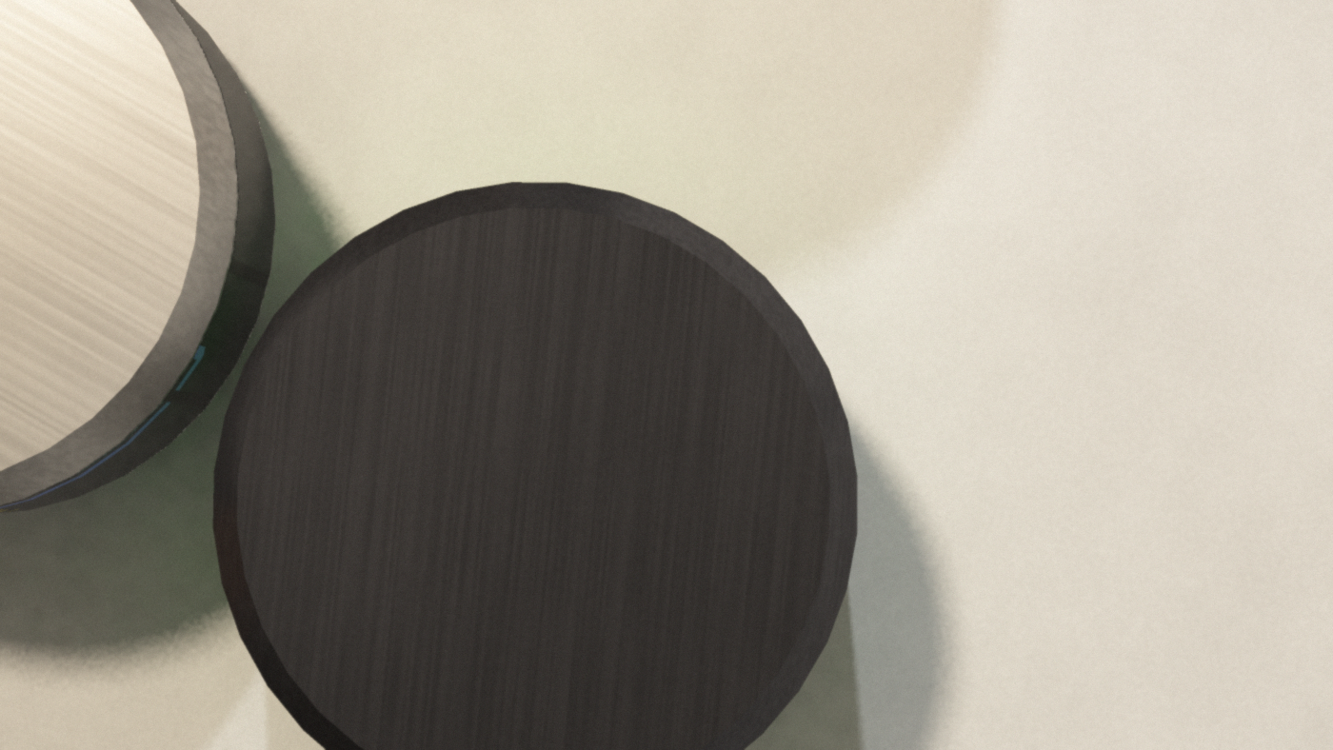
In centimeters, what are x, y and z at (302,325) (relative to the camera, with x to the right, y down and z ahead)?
(-4.7, -0.6, 26.3)

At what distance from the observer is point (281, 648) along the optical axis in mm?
261

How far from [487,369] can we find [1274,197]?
12.2cm

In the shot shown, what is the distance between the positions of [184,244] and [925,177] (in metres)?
0.108

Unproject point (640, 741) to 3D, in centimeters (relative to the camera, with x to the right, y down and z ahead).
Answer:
(-0.3, 4.7, 26.0)

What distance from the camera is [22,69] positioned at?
264 mm

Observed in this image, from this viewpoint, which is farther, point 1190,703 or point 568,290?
point 1190,703

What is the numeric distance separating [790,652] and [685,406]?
0.035 meters

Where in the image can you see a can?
[535, 484]

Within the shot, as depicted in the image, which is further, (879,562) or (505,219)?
(879,562)

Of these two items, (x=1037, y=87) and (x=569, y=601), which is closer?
(x=569, y=601)

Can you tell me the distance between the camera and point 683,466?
10.32 inches

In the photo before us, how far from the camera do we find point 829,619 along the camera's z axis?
26.4 cm

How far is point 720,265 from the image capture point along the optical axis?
10.40 inches

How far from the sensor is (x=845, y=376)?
0.977 ft

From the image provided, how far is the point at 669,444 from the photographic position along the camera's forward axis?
10.32 inches

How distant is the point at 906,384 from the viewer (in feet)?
0.977
